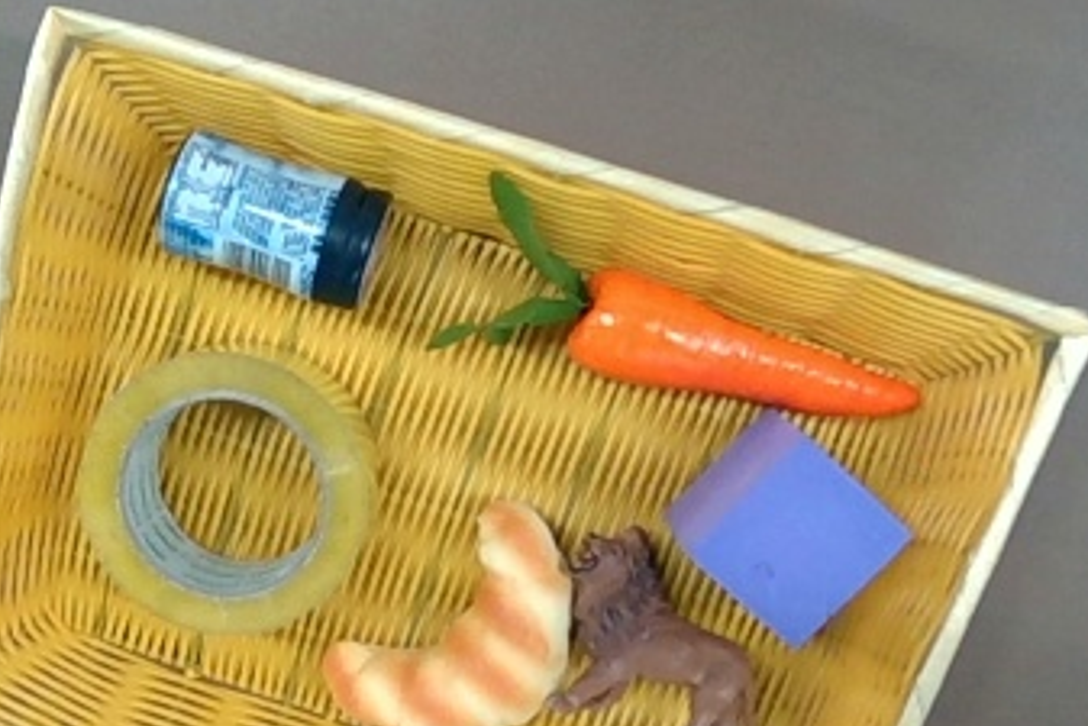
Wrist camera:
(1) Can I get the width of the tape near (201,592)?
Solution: It's about 0.113 m across.
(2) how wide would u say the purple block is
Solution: I'd say 0.073 m.
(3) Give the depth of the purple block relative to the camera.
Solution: The purple block sits about 0.461 m away.
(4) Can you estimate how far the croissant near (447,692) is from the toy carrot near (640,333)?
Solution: About 0.163 m, straight-line.
